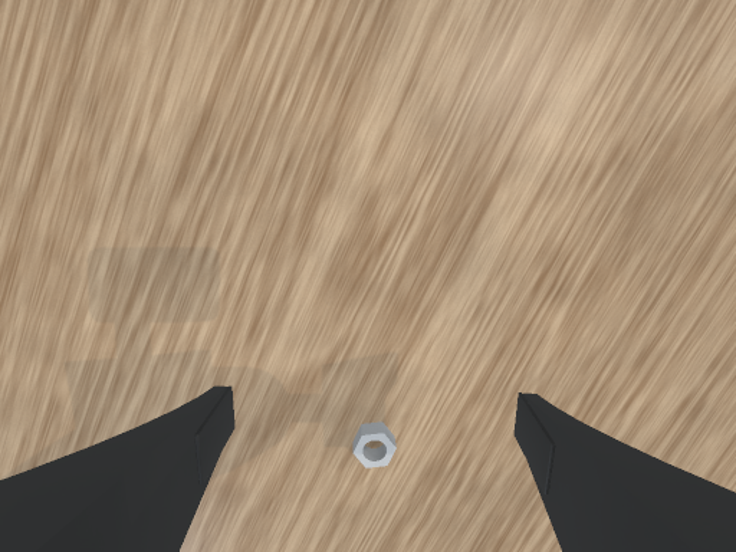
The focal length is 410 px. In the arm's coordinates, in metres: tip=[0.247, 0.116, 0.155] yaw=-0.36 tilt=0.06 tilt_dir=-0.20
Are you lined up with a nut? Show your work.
Nut: pixel (374, 453)
Going straight down, the gripper lands at: (366, 323)
Gap right in the picture ≈ 0.004 m
Gap up in the picture ≈ -0.071 m
Picture right, in the arm's axes = (cos(yaw), sin(yaw)) = (cos(-0.36), sin(-0.36)) = (0.936, -0.352)
Picture up, in the arm's axes = (-sin(yaw), cos(yaw)) = (0.352, 0.936)
Move = gap right × picture right + gap up × picture up = 0.004 × (0.936, -0.352) + (-0.071) × (0.352, 0.936) = (-0.021, -0.068) m
New position = tip + move = (0.247, 0.116) + (-0.021, -0.068) = (0.226, 0.048) m
Distance to move = √((-0.021)² + (-0.068)²) = 0.071 m
Lined up (within 0.02 m)? 0.071 ≥ 0.02, so no
